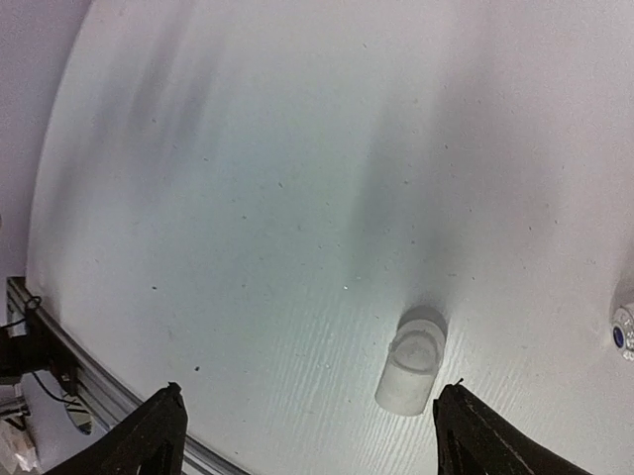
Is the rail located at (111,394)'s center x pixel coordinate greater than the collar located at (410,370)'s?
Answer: no
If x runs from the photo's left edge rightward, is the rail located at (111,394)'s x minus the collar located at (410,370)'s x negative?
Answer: yes
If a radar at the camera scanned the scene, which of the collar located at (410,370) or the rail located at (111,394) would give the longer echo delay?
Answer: the rail
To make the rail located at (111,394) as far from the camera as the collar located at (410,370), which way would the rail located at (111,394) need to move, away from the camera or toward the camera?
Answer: toward the camera
